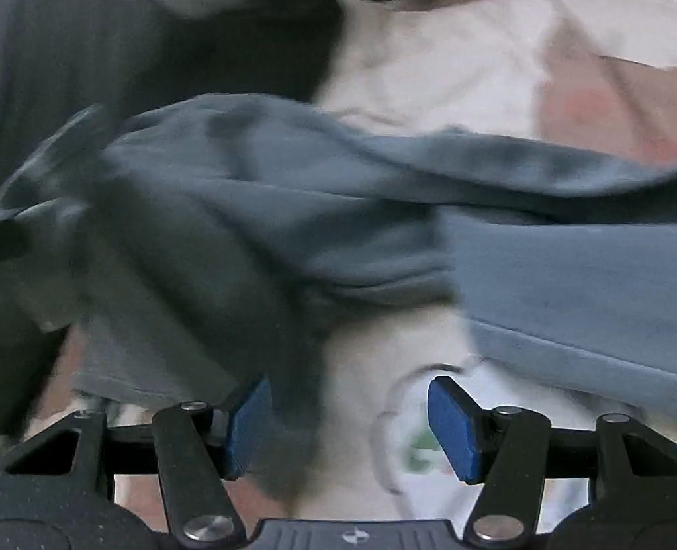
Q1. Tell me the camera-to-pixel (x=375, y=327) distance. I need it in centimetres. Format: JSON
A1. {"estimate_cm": 34.8}

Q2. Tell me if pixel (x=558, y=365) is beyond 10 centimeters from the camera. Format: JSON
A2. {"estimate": true}

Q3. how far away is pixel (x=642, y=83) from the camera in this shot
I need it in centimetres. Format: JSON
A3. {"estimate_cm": 31.6}

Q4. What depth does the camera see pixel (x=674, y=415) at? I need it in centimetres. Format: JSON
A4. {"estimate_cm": 19.9}

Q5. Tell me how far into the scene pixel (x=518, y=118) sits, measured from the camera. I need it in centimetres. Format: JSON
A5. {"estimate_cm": 36.5}

